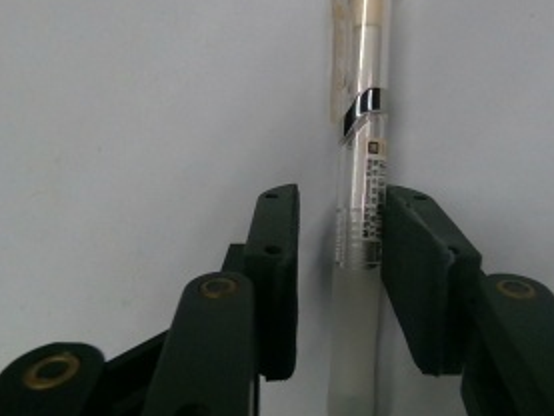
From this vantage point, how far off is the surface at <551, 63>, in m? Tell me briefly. The z-distance from the camera to the surface at <551, 63> is 0.10m.
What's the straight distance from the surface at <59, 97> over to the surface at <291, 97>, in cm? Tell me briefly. The surface at <291, 97> lies at a distance from the surface at <59, 97> of about 9cm.
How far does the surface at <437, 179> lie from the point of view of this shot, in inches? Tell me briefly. From the viewpoint of this photo, the surface at <437, 179> is 4in away.
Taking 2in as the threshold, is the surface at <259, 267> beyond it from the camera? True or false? true
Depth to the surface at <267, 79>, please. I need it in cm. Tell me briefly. Measured from the camera, the surface at <267, 79> is 13cm away.
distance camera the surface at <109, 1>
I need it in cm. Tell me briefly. The surface at <109, 1> has a depth from the camera of 15cm.
